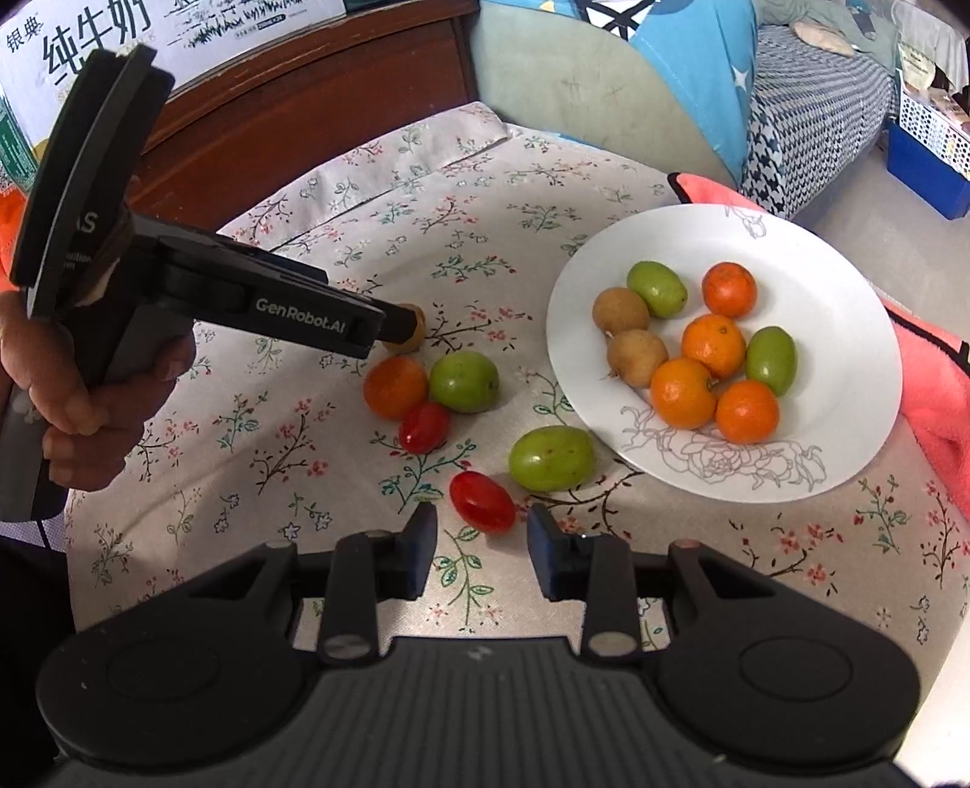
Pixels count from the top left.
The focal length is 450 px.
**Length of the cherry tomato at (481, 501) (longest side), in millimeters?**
My estimate is 32 mm.

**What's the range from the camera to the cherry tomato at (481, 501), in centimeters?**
Roughly 17.6 cm.

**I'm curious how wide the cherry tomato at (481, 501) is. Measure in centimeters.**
It measures about 2.0 cm.

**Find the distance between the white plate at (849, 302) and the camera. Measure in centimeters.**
Estimated at 18.9 cm.

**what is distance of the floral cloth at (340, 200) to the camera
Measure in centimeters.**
37.8 cm from the camera.

